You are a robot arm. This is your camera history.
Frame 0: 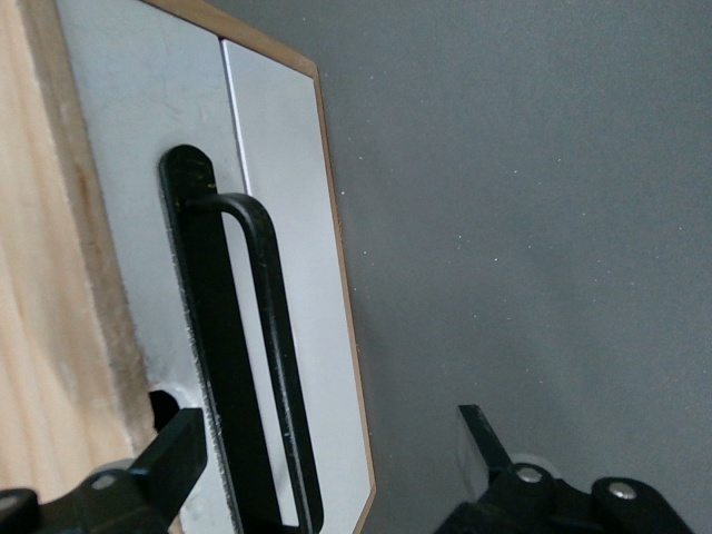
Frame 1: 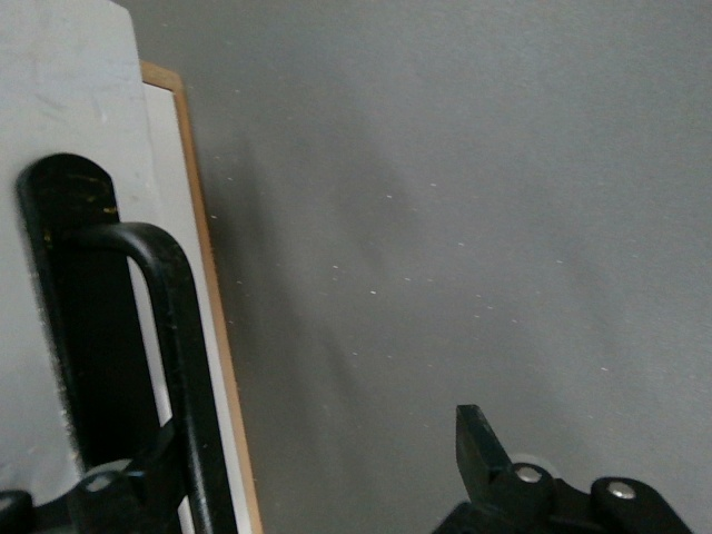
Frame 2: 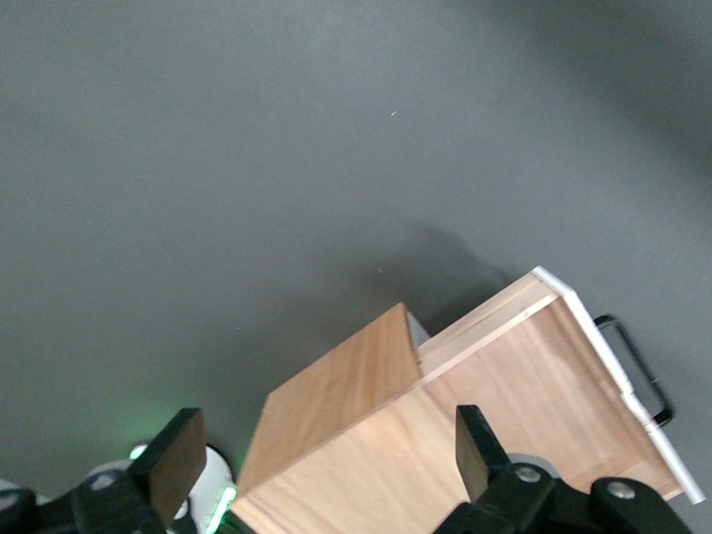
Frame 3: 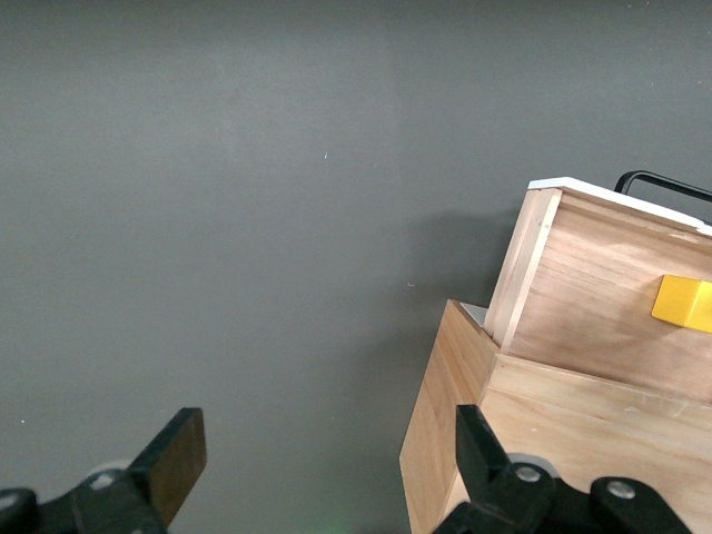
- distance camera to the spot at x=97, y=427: 24.8 inches
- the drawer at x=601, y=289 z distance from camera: 18.8 inches
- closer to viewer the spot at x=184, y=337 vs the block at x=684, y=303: the block at x=684, y=303
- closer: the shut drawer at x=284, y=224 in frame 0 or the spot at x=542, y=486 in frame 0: the spot at x=542, y=486 in frame 0
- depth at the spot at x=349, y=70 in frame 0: 11.8 inches
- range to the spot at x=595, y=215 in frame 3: 17.8 inches
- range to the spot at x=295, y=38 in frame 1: 10.0 inches
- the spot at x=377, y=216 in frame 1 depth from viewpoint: 10.3 inches
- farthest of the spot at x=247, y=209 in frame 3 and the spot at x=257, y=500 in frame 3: the spot at x=257, y=500 in frame 3
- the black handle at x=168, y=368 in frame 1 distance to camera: 4.7 inches
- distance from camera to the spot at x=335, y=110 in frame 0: 12.2 inches
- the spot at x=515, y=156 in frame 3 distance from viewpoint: 22.1 inches
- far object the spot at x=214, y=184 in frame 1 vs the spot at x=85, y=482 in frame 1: the spot at x=214, y=184 in frame 1
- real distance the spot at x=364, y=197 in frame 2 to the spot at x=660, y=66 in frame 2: 15.1 inches
